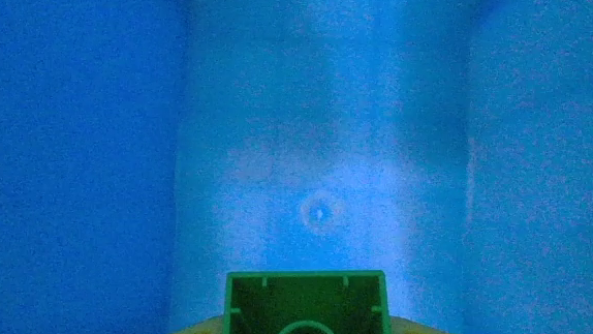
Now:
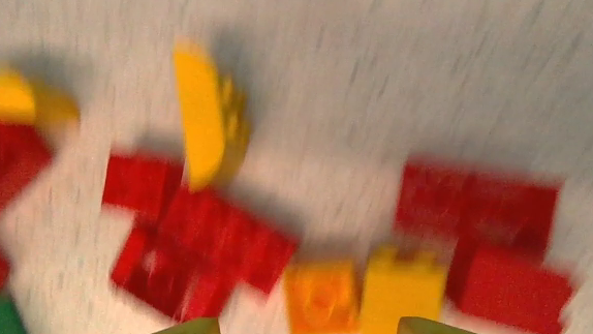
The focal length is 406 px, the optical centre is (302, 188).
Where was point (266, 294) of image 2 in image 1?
out of view
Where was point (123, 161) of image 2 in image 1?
out of view
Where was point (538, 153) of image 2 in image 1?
out of view
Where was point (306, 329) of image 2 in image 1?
out of view
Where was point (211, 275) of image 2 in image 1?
out of view
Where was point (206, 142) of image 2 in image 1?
out of view
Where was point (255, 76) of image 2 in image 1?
out of view
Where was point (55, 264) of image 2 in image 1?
out of view
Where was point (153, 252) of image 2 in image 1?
out of view
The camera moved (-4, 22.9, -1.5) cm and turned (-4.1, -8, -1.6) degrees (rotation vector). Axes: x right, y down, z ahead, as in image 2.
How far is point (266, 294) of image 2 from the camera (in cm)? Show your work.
In image 1: out of view, so can't triangulate
Depth by eye ~ 18.9 cm
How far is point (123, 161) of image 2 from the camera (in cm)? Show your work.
In image 1: out of view, so can't triangulate
Depth by eye ~ 19.9 cm
